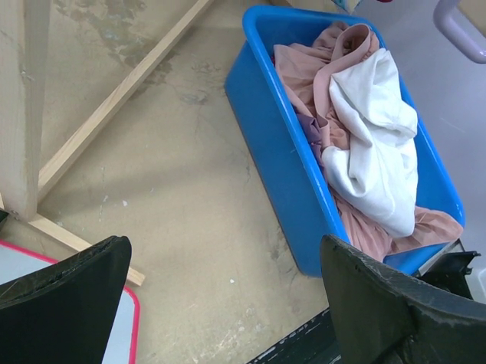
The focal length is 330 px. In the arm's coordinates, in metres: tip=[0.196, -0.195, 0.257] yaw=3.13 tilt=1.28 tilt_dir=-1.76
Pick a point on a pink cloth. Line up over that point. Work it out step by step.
Pink cloth: at (307, 64)
Where the gripper would land: (114, 290)
Error right in the picture ≈ 0.193 m
Error up in the picture ≈ 0.306 m
Picture right, in the arm's axes = (cos(yaw), sin(yaw)) = (cos(3.13), sin(3.13)) = (-1.000, 0.012)
Picture up, in the arm's axes = (-sin(yaw), cos(yaw)) = (-0.012, -1.000)
Move = error right × picture right + error up × picture up = 0.193 × (-1.000, 0.012) + 0.306 × (-0.012, -1.000) = (-0.197, -0.304) m
New position = tip + move = (0.196, -0.195) + (-0.197, -0.304) = (-0.001, -0.499) m
Length of the move = √((-0.197)² + (-0.304)²) = 0.362 m
Lined up before moving (within 0.02 m)? 0.362 ≥ 0.02, so no
